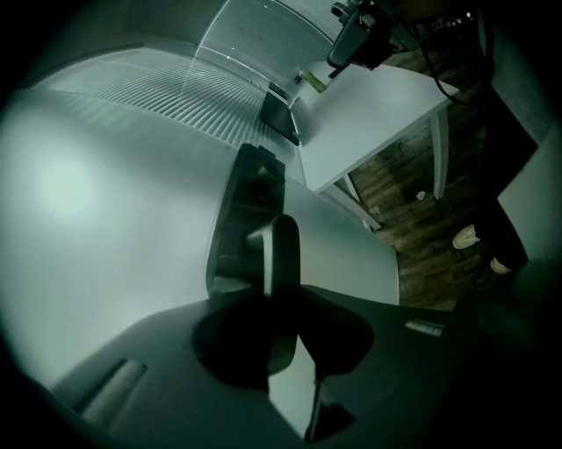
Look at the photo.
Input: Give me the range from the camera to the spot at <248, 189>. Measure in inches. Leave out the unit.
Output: 5.2
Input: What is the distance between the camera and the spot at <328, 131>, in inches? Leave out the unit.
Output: 18.6
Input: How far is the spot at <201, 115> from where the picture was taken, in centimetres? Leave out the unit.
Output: 32.7
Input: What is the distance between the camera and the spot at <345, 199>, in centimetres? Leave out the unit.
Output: 56.0
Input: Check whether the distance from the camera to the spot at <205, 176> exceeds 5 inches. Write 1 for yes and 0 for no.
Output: 1
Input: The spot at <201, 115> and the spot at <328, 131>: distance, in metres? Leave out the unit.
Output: 0.488
